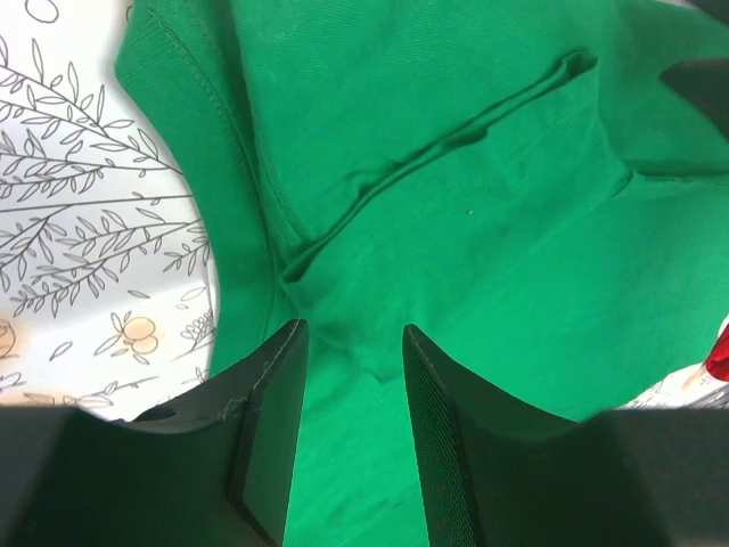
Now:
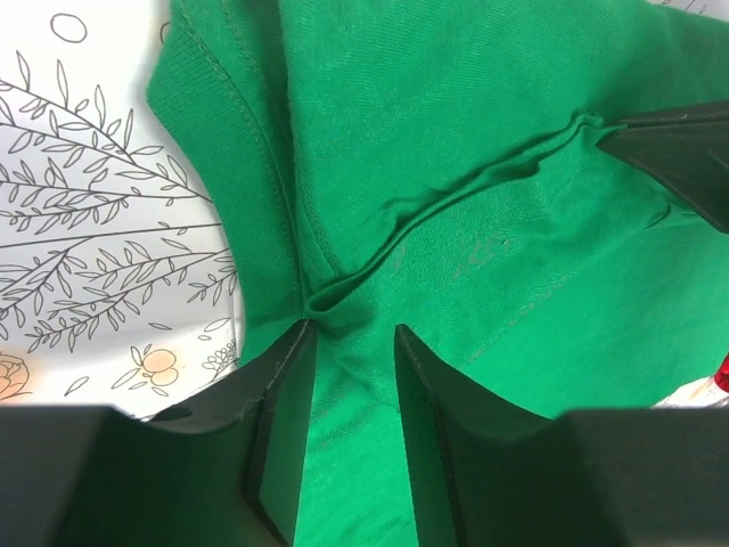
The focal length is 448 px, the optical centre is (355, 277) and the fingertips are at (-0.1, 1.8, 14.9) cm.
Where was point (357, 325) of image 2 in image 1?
[328, 293]
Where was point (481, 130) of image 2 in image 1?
[433, 103]
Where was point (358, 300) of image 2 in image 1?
[327, 267]
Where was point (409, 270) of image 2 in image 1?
[375, 239]
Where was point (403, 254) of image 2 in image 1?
[367, 224]
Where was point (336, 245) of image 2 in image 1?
[299, 211]
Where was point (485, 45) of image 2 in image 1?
[430, 20]
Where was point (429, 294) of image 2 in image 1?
[398, 263]
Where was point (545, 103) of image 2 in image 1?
[494, 75]
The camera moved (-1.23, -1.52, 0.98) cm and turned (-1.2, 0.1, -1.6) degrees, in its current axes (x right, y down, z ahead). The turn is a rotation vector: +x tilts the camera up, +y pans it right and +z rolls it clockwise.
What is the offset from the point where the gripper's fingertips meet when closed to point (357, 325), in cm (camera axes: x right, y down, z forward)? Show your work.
Match in image 1: (328, 293)
Lens distortion: small
With the camera's turn undone = (328, 293) rotated by (1.2, -0.1, 1.6) degrees = (327, 283)
Disparity in y = 283 - 325 = -42 px
Pixels from centre = 283 - 277 = 6 px
Depth = (focal length × move down - pixels from centre × move ahead) / disparity = (448 × (-1.52) - 6 × 0.98) / (-42) = (-680.96 - 5.88) / (-42) = -686.84 / (-42) = 16.4 cm
Right of the camera = (x - centre x) × depth / focal length = (357 - 355) × 16.4 / 448 = 0.1 cm
Down from the camera = (y - centre y) × depth / focal length = (325 - 277) × 16.4 / 448 = 1.8 cm
Offset = (right, down, depth) - fingertips = (0.1, 1.8, 16.4) - (-0.1, 1.8, 14.9) = (0.2, 0.0, 1.5) cm
If I closed now, would that point be between the fingertips? maybe
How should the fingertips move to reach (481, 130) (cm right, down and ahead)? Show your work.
Match in image 1: (433, 103)
Lens distortion: small
With the camera's turn undone = (433, 103) rotated by (1.2, -0.1, 1.6) degrees = (438, 94)
Disparity in x = 438 - 481 = -43 px
Pixels from centre = 438 - 355 = 83 px
Depth = (focal length × move right - pixels from centre × move ahead) / disparity = (448 × (-1.23) - 83 × 0.98) / (-43) = (-551.04 - 81.34) / (-43) = -632.38 / (-43) = 14.7 cm
Right of the camera = (x - centre x) × depth / focal length = (481 - 355) × 14.7 / 448 = 4.1 cm
Down from the camera = (y - centre y) × depth / focal length = (130 - 277) × 14.7 / 448 = -4.8 cm
Offset = (right, down, depth) - fingertips = (4.1, -4.8, 14.7) - (-0.1, 1.8, 14.9) = (4.2, -6.6, -0.2) cm
If I closed now, would that point be between the fingertips? no
